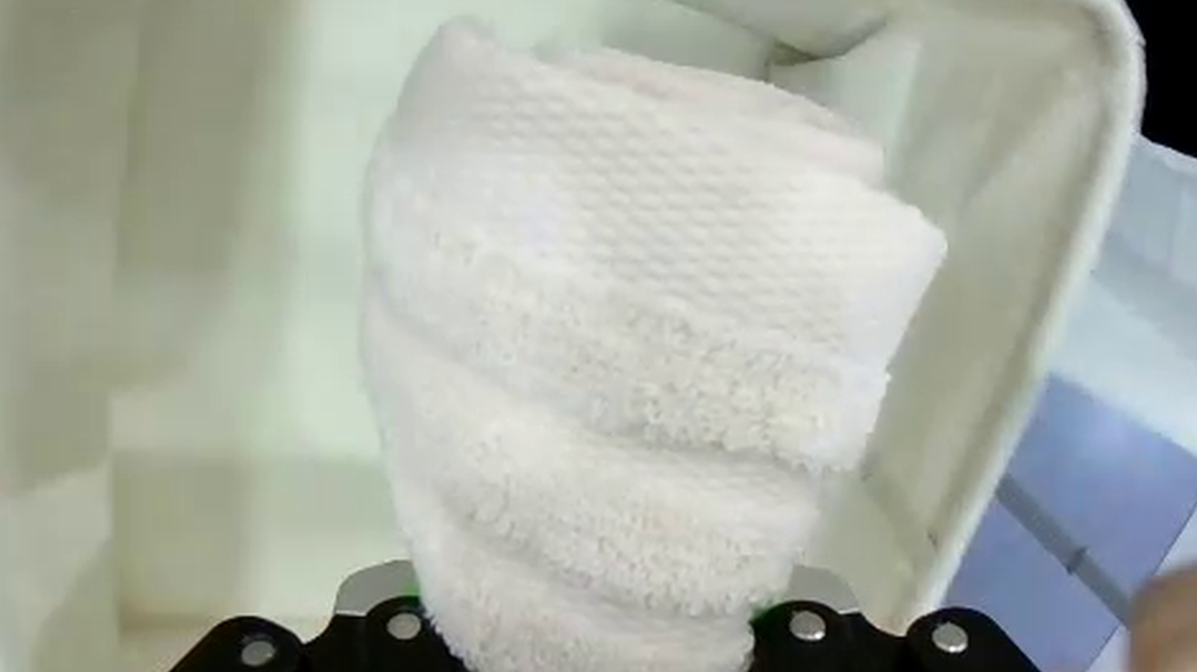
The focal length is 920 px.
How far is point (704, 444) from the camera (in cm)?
10.2
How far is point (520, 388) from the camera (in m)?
0.103
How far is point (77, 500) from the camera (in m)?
0.220
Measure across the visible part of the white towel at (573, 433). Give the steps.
True size ≈ 6.1 cm
Endpoints: (365, 352), (813, 527)
Size in pixels = √((813 - 365)² + (527 - 352)²) = 481 px
